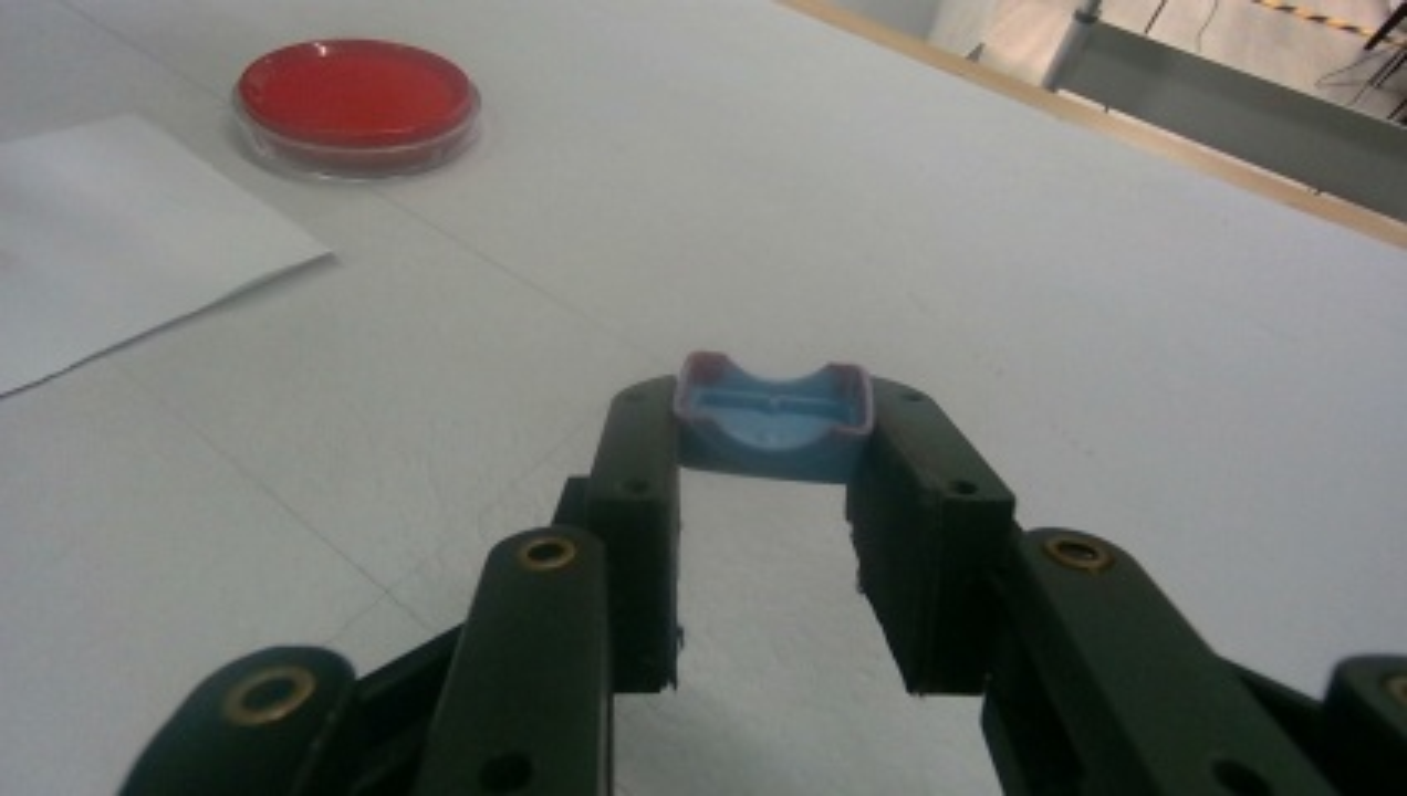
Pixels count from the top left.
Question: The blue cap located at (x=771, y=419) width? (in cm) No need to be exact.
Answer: 1 cm

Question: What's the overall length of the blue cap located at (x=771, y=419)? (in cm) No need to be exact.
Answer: 2 cm

